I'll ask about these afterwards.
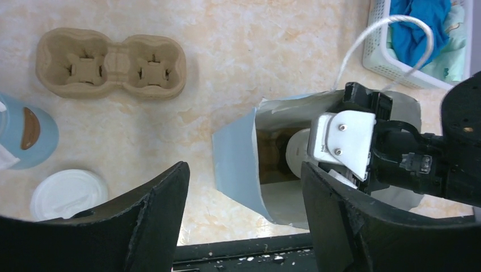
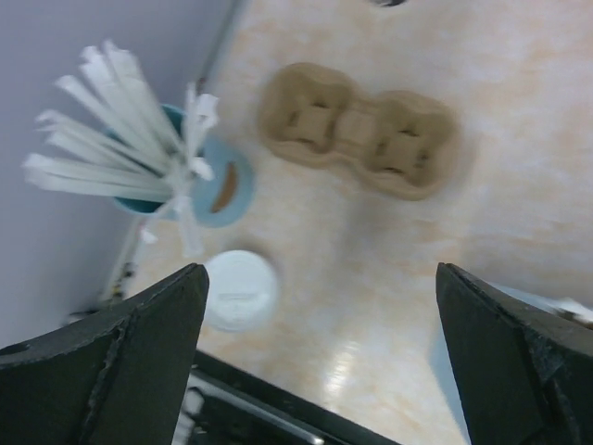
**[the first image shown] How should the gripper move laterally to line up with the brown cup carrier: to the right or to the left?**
left

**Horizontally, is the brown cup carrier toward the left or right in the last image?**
right

